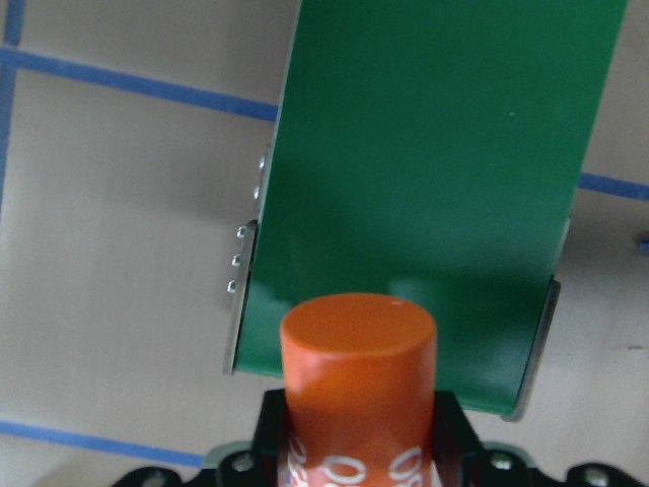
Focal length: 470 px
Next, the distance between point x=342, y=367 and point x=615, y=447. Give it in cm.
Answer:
29.8 centimeters.
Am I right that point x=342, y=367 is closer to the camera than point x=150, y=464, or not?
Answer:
Yes.
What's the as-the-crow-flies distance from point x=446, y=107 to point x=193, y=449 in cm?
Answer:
27.0 centimeters.
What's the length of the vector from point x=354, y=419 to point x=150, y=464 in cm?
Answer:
24.9 centimeters.
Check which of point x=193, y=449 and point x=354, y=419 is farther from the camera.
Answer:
Point x=193, y=449.
